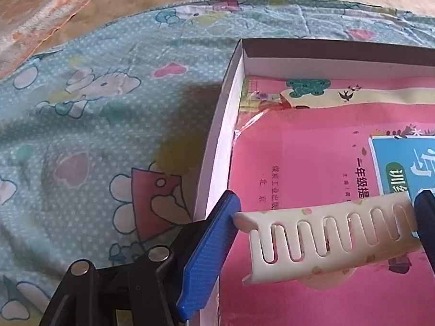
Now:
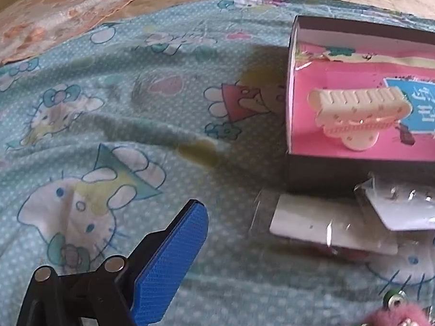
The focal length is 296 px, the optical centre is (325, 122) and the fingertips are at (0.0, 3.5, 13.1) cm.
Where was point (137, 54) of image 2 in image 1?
[43, 117]
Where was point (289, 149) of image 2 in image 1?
out of view
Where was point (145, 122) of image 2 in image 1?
[41, 244]
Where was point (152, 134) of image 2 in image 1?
[49, 266]
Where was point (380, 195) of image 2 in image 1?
out of view
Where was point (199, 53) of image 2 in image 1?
[110, 113]
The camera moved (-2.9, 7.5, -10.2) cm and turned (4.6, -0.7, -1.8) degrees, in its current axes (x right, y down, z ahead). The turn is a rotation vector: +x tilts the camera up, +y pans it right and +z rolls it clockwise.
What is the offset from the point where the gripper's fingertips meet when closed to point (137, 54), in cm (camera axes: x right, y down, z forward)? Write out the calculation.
Match in image 1: (43, 117)
Lens distortion: too large to triangulate
Estimated depth ≈ 26.8 cm
Right of the camera ≈ -20.4 cm
Down from the camera ≈ -7.4 cm
Offset = (right, down, depth) − fingertips = (-20.4, -7.4, 26.8) − (0.0, 3.5, 13.1) = (-20.4, -10.9, 13.7) cm
Between the fingers? no
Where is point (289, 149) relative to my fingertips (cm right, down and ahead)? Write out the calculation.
Match in image 1: out of view, so can't triangulate
Estimated depth ≈ 16.4 cm
Right of the camera = (x − centre x) × depth ÷ focal length = (289 − 325) × 16.4 ÷ 296 = -2.0 cm
Down from the camera = (y − centre y) × depth ÷ focal length = (149 − 122) × 16.4 ÷ 296 = 1.5 cm
Offset = (right, down, depth) − fingertips = (-2.0, 1.5, 16.4) − (0.0, 3.5, 13.1) = (-2.0, -2.0, 3.3) cm
Between the fingers? no
